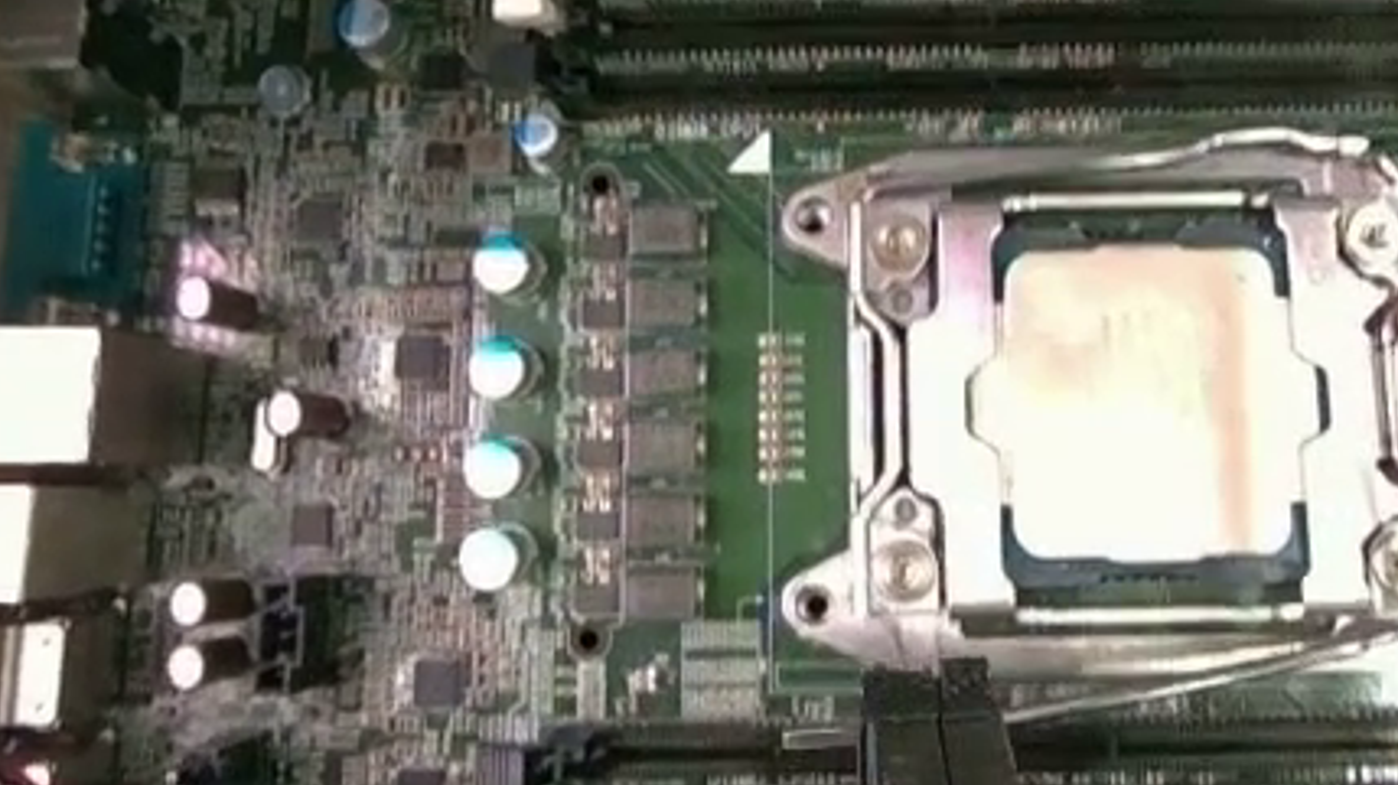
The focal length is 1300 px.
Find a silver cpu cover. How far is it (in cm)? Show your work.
Position in the image: (1145, 392)
Endpoints: (1117, 156), (1150, 673)
Apparent size = sqrt((1150 - 1117)^2 + (673 - 156)^2) = 518 px
True size: about 7.4 cm
Depth = focal length * true size / apparent size = 1300 * 7.4 / 518 = 18.6 cm
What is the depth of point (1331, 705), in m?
0.18
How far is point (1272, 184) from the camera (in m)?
0.19
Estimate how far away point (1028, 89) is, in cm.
19.6
